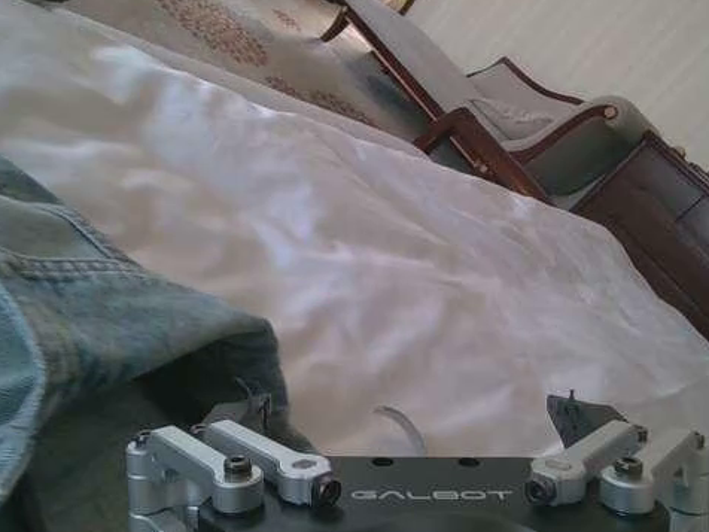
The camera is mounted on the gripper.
Relative to the camera, the thin pale hook near (413, 431) sits at a depth of 0.380m.
Along the camera's viewing axis, the denim collar near (49, 343) is 0.196m out.
Between the point at (465, 55) and the point at (584, 185), the object deeper in the scene is the point at (465, 55).
